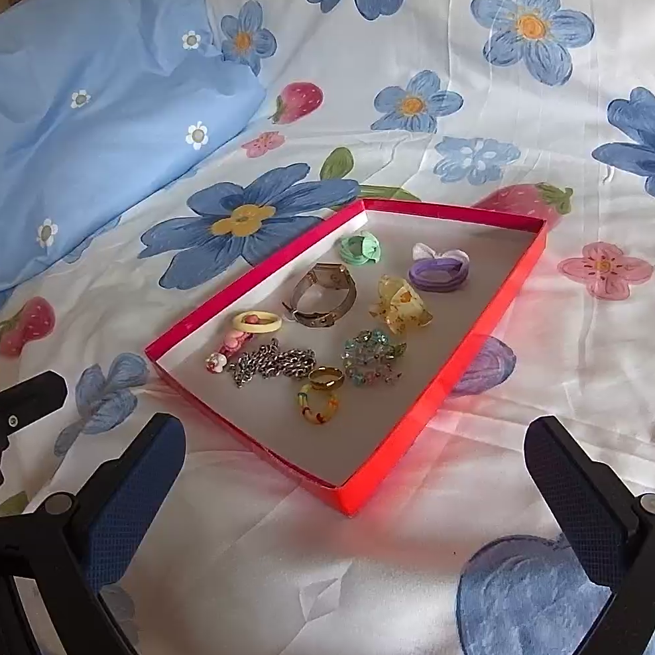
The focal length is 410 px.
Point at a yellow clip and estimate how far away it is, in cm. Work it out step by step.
Location: (400, 304)
Opposite edges: (377, 285), (419, 327)
Size in pixels = √((419 − 377)² + (327 − 285)²) = 59 px
True size ≈ 4.2 cm
Distance = focal length × true size ÷ size in pixels = 410 × 4.2 ÷ 59 = 29.2 cm
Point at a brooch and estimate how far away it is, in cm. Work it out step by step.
Location: (374, 358)
Opposite edges: (343, 358), (401, 356)
Size in pixels = √((401 − 343)² + (358 − 356)²) = 58 px
True size ≈ 4.0 cm
Distance = focal length × true size ÷ size in pixels = 410 × 4.0 ÷ 58 = 28.3 cm
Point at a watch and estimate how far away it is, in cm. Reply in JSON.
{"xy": [319, 296], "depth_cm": 35.1}
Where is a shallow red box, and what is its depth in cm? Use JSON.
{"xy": [343, 496], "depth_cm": 16.4}
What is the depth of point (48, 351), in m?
0.358
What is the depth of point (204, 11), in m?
0.720
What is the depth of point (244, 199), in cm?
54.6
